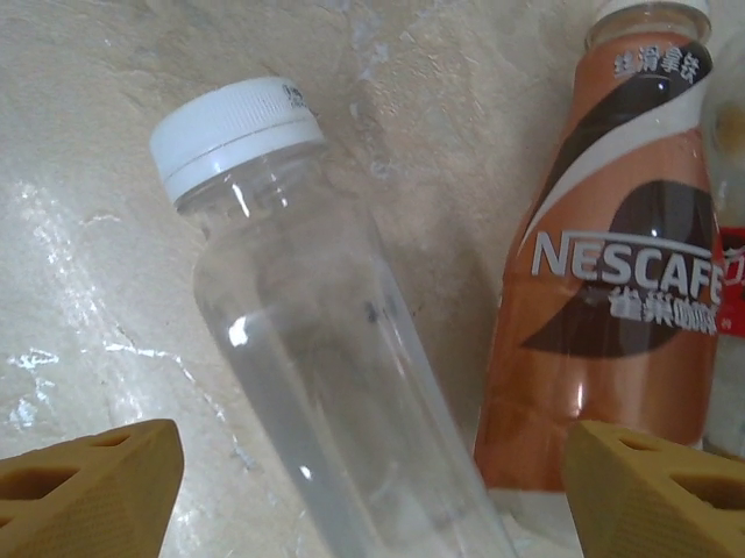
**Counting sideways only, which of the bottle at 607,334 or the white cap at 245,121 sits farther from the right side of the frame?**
the white cap

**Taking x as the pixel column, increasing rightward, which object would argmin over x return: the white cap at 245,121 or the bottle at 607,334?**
the white cap

